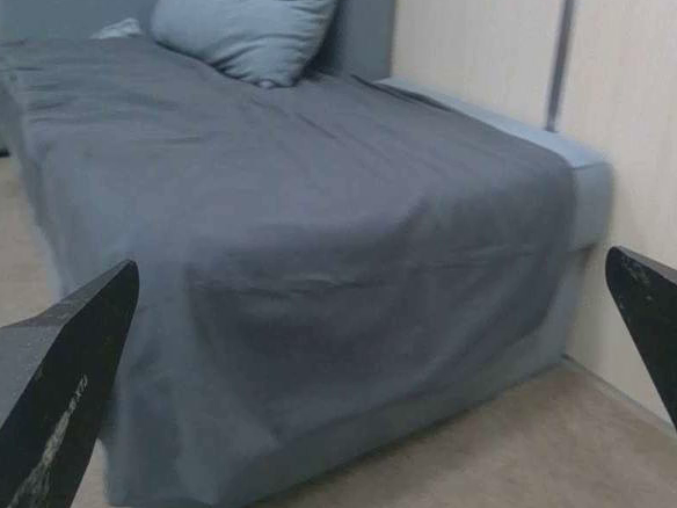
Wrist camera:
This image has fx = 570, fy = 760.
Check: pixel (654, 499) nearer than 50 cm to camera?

no

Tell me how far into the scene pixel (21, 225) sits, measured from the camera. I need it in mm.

1280 mm

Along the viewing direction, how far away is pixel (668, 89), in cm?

76.9 cm

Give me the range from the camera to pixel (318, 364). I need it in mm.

601 mm

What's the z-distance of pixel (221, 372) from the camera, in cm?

51.7 cm

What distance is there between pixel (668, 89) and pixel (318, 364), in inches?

22.0 in

